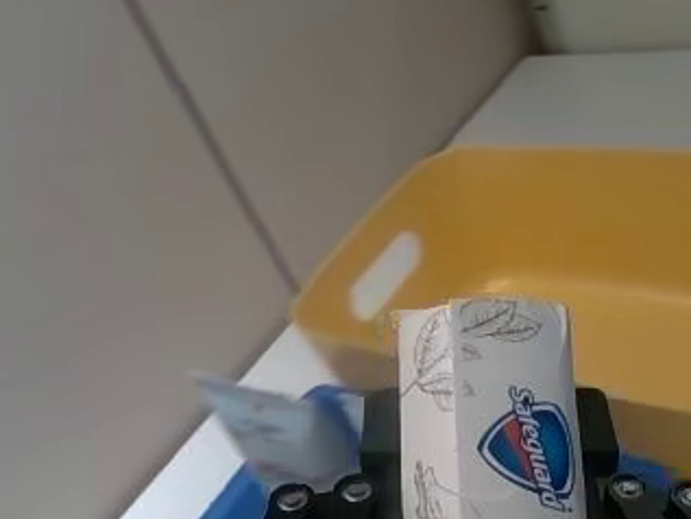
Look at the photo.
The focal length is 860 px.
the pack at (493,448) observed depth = 142 millimeters.
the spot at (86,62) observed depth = 550 millimeters.
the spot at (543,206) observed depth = 594 millimeters.
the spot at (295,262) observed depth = 725 millimeters.
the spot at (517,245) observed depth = 631 millimeters.
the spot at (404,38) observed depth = 787 millimeters.
